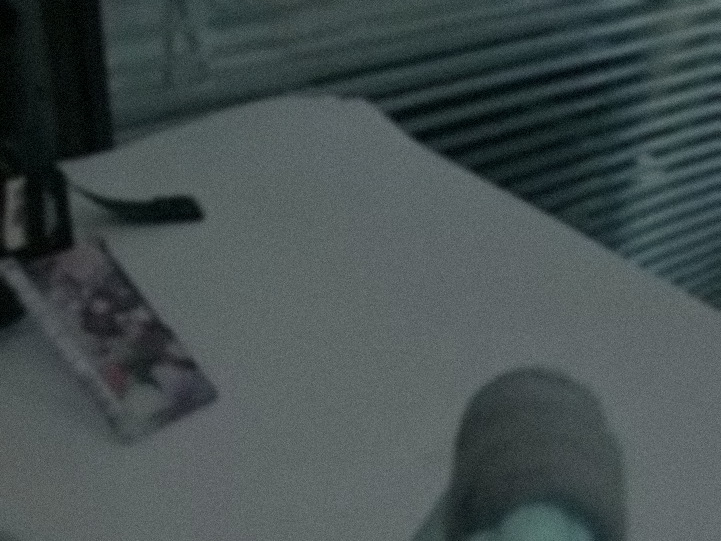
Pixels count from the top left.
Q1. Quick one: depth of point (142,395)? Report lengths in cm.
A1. 54.1 centimetres

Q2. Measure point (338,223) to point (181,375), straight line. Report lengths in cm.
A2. 18.6 centimetres

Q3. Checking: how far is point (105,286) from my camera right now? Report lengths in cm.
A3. 57.8 centimetres

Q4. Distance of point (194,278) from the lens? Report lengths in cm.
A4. 65.4 centimetres

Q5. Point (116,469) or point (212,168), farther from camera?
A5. point (212,168)

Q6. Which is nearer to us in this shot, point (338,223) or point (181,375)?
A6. point (181,375)

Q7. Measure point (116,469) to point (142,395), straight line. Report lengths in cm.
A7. 3.9 centimetres

